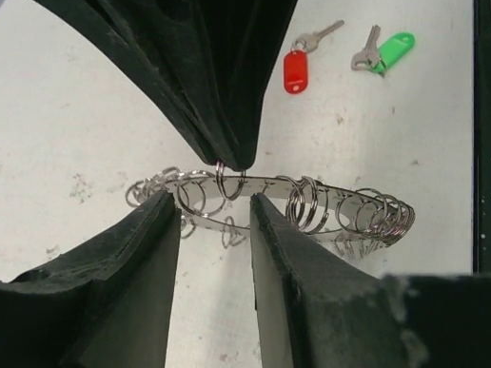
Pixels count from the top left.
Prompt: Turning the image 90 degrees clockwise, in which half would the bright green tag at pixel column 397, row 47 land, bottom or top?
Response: bottom

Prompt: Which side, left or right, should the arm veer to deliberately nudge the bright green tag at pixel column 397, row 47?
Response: right

